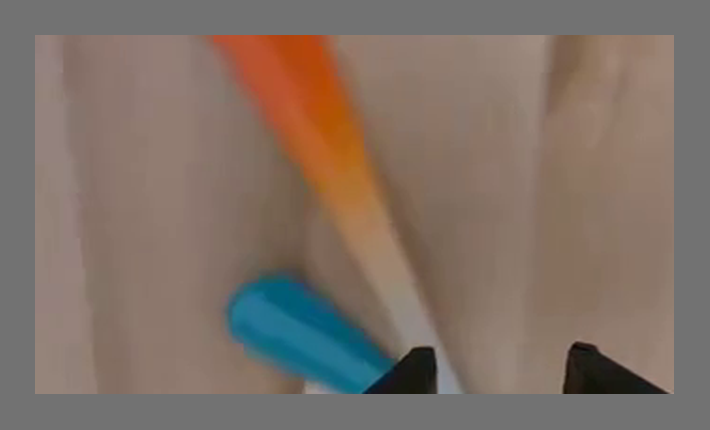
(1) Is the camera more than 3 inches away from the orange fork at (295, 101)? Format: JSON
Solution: {"result": true}
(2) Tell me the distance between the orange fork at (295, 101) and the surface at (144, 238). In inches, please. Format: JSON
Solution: {"result_in": 1.7}
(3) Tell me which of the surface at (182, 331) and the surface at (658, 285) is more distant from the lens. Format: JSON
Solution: {"result": "surface at (182, 331)"}
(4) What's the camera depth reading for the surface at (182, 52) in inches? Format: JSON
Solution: {"result_in": 4.8}
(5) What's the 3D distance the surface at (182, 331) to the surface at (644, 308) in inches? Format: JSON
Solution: {"result_in": 3.8}
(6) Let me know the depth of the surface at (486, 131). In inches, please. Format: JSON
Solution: {"result_in": 4.5}
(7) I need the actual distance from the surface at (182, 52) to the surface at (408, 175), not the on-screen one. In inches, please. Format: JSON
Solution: {"result_in": 1.9}
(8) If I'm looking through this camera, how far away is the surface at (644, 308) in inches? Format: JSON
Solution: {"result_in": 4.5}
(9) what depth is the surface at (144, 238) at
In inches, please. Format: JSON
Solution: {"result_in": 5.1}
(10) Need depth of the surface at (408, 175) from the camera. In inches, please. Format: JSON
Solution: {"result_in": 4.6}
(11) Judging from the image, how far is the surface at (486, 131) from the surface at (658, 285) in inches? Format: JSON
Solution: {"result_in": 1.8}
